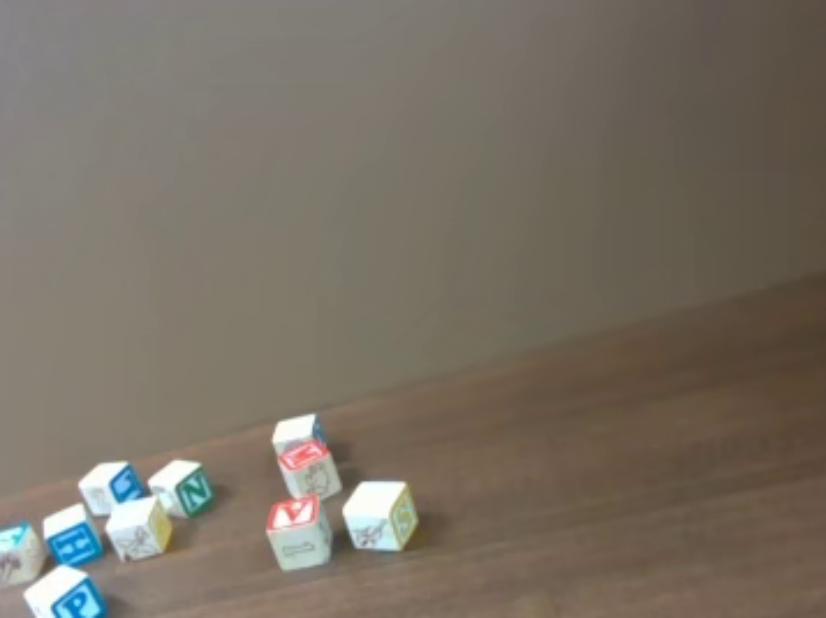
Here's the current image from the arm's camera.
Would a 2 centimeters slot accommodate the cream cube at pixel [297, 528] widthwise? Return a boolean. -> false
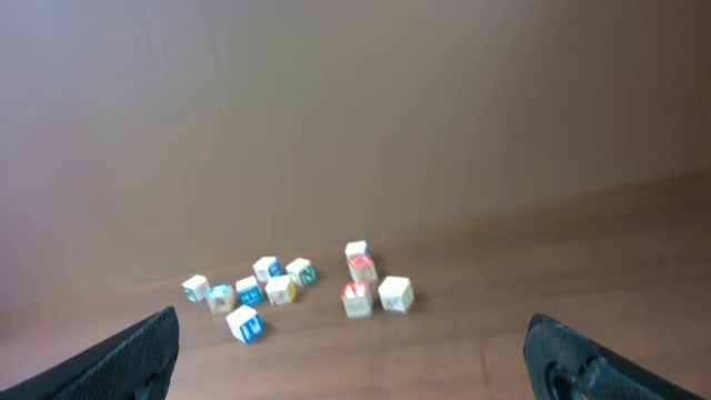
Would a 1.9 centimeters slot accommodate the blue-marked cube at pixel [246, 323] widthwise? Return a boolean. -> false
